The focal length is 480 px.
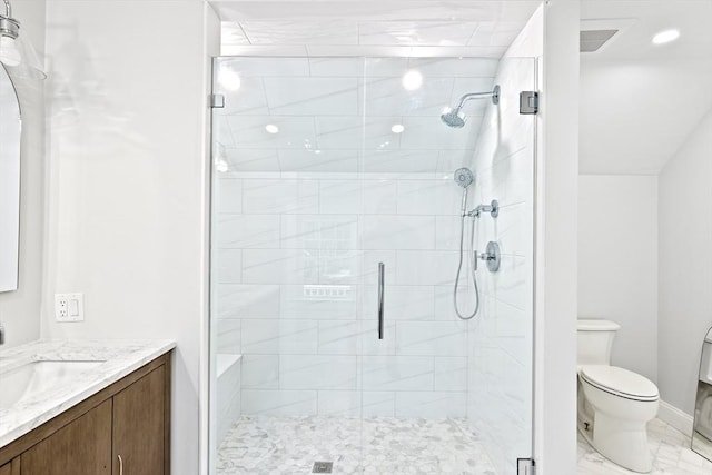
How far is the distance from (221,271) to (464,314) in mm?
1096

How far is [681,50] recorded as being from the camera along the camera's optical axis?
2.78m

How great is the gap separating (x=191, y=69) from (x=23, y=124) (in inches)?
26.5

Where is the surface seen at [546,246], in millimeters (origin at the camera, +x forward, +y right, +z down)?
(1972, 780, 36)

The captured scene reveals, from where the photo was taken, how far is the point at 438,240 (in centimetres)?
217

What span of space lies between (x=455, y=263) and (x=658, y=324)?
7.57ft

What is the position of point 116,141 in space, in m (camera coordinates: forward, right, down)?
(2.01, -1.00, -0.40)

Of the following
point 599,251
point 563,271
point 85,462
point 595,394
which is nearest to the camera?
point 85,462

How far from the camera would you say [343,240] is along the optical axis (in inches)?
85.0

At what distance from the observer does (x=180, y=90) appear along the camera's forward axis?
202 cm

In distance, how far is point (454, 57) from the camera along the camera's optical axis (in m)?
2.12

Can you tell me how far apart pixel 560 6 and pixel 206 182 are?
164cm

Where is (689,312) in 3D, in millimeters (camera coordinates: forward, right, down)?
(3252, 2246, 502)

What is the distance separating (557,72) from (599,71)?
126 cm

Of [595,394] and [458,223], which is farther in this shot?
[595,394]

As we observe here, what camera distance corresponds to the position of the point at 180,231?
2.01 meters

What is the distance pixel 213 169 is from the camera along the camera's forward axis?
6.80 feet

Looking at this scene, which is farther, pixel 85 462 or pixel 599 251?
pixel 599 251

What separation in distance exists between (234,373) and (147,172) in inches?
37.1

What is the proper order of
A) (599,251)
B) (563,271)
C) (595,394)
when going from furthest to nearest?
(599,251)
(595,394)
(563,271)

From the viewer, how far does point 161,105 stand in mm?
2021

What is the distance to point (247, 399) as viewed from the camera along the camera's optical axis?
7.14ft

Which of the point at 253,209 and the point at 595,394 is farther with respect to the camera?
the point at 595,394
